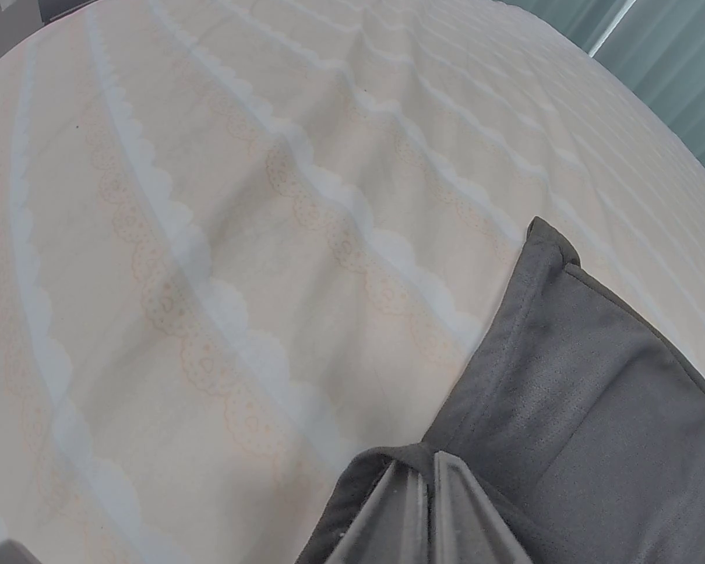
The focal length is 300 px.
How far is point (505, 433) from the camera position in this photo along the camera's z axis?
10.0 cm

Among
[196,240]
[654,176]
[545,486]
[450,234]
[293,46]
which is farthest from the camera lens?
[654,176]

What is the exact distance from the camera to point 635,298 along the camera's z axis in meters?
0.163

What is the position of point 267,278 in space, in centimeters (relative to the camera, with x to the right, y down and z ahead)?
(-3.6, -0.2, 13.0)

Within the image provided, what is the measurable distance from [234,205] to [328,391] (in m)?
0.096

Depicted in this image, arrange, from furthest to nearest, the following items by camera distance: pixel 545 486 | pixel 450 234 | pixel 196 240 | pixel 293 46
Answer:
1. pixel 293 46
2. pixel 450 234
3. pixel 196 240
4. pixel 545 486

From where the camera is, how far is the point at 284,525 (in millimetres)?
87

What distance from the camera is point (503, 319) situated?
12.4 cm

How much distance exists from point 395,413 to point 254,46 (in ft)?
0.983

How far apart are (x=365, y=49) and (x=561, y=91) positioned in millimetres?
311

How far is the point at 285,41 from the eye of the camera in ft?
0.789

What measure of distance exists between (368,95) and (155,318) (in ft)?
0.646

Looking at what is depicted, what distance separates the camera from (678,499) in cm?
8.5

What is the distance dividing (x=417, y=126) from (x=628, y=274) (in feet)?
0.656

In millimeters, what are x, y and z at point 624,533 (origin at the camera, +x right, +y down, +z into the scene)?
(128, 128, 80)

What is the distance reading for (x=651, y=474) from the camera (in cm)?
9.5

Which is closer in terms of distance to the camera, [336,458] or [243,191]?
[336,458]

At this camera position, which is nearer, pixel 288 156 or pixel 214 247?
pixel 214 247

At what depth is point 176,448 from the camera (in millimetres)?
95

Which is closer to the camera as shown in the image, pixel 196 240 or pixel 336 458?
pixel 336 458

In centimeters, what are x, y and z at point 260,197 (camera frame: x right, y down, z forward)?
(-4.6, -4.1, 14.9)

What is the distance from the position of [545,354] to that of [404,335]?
71 mm

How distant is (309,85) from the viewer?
20.3cm
